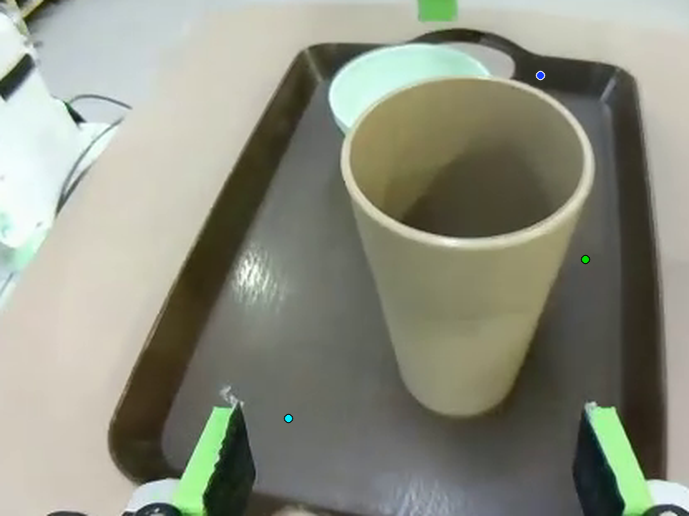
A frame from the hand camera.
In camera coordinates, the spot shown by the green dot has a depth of 14.1 inches.
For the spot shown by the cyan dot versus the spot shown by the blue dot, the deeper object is the spot shown by the blue dot.
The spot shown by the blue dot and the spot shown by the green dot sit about 7.6 inches from each other.
